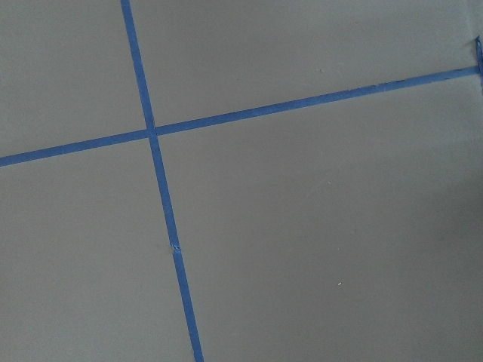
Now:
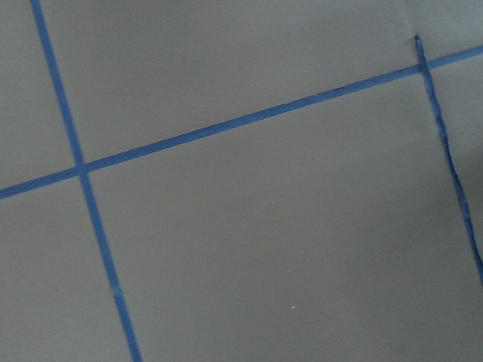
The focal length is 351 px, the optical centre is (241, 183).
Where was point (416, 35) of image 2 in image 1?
[477, 38]
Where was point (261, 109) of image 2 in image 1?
[324, 93]
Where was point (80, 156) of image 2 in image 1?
[151, 120]
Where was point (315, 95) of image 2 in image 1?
[376, 85]
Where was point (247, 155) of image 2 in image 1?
[307, 135]
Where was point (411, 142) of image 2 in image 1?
[463, 139]
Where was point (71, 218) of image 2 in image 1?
[137, 177]
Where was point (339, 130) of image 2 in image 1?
[396, 121]
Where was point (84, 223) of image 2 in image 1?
[148, 183]
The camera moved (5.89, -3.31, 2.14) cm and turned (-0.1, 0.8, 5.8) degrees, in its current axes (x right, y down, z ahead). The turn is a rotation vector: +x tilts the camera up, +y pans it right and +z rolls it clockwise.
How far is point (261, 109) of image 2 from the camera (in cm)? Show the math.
In image 1: (324, 93)
Lens distortion: small
Without the rotation = (324, 93) rotated by (0.1, -0.8, -5.8) degrees = (309, 85)
Disparity in x = 309 − 261 = 48 px
Pixels from centre = 309 − 241 = 68 px
Depth = (focal length × move right − pixels from centre × move ahead) ÷ disparity = (351 × 5.89 − 68 × 2.14) ÷ 48 = (2067.39 − 145.52) ÷ 48 = 1921.87 ÷ 48 = 40.0 cm
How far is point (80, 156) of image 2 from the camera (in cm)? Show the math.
In image 1: (151, 120)
Lens distortion: small
Without the rotation = (151, 120) rotated by (0.1, -0.8, -5.8) degrees = (140, 129)
Disparity in x = 140 − 80 = 60 px
Pixels from centre = 140 − 241 = -101 px
Depth = (focal length × move right − pixels from centre × move ahead) ÷ disparity = (351 × 5.89 − (-101) × 2.14) ÷ 60 = (2067.39 − (-216.14)) ÷ 60 = 2283.53 ÷ 60 = 38.1 cm
